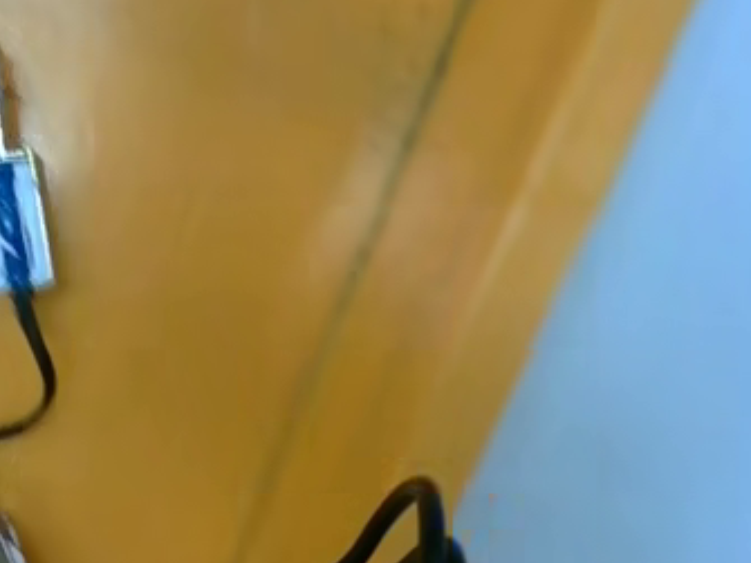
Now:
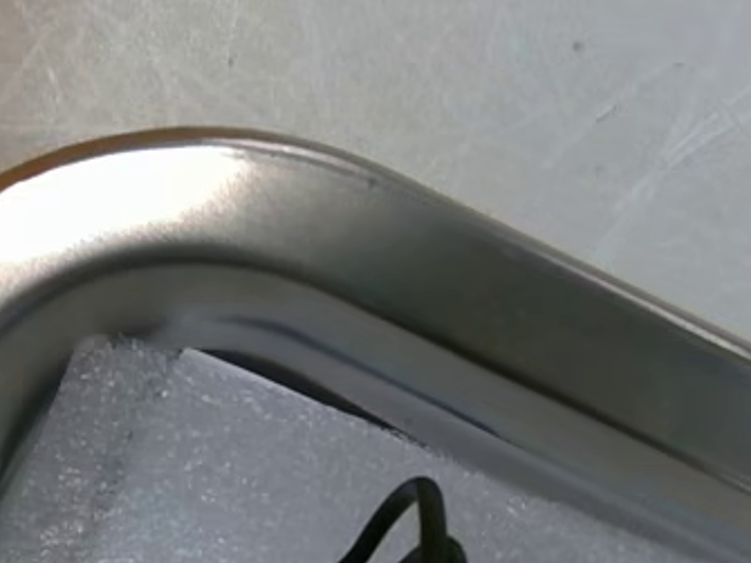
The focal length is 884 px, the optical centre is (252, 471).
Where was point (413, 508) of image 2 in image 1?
moved
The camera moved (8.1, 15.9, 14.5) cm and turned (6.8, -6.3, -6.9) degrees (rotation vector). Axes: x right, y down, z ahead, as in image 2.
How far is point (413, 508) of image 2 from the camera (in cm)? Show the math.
Same point in image 1: it moved, so can't triangulate
Estimated depth ≈ 11.0 cm
